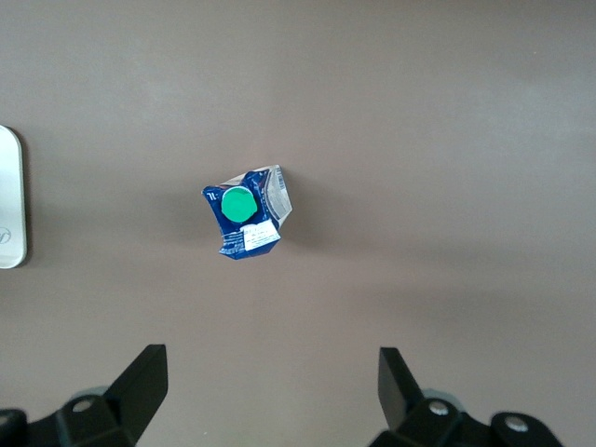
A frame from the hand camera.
What is the remaining forward travel for the fingers to reach the milk at (x=245, y=212), in cm? approximately 18.7 centimeters
You're looking through the wrist camera. How would you move to aim straight at the milk at (x=245, y=212), in cm? left: 4.0 centimeters, up: 5.0 centimeters
